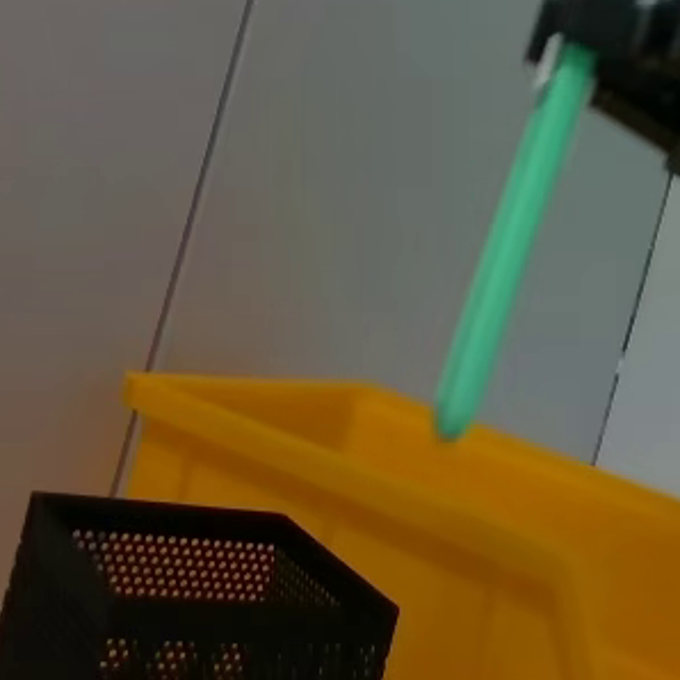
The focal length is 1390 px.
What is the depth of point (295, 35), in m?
0.554
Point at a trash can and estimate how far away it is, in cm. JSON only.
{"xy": [567, 555], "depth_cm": 39.2}
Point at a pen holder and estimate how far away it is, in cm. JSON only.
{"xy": [190, 633], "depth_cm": 30.4}
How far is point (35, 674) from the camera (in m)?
0.320
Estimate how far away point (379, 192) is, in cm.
62.2
